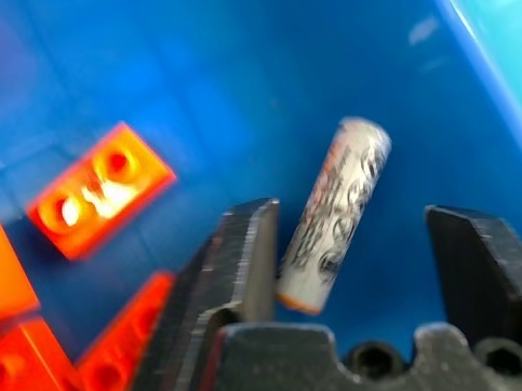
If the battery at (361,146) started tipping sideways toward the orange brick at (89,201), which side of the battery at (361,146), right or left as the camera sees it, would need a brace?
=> Left
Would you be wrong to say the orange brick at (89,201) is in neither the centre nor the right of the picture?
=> No
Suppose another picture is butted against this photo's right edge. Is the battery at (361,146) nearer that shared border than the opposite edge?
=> Yes
